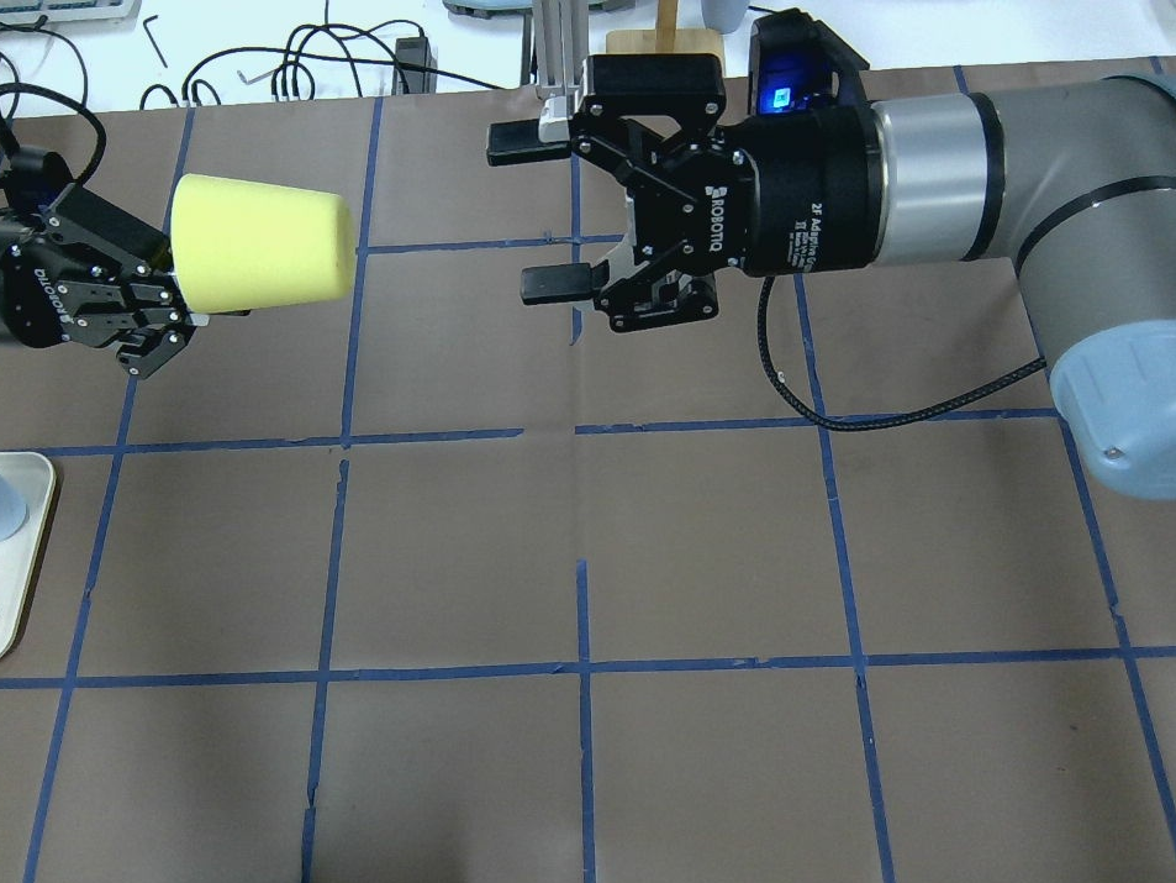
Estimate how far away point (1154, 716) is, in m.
0.74
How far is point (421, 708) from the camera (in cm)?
77.8
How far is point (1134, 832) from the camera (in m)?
0.71
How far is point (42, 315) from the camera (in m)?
0.51
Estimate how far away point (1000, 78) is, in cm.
104.2
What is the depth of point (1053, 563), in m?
0.80
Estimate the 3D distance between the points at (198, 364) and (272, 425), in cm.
11.9
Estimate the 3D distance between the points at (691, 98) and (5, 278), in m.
0.39
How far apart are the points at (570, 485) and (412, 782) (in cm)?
30.9
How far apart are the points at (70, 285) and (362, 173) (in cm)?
59.6
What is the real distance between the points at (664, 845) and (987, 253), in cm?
54.2
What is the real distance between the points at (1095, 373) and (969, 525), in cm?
54.6
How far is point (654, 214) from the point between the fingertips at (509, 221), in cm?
7.3
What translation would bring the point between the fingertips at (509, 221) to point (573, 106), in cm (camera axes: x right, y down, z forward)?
3.1, -3.3, -6.1
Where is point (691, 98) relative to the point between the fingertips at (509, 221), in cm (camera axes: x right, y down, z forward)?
7.9, -3.2, -7.3
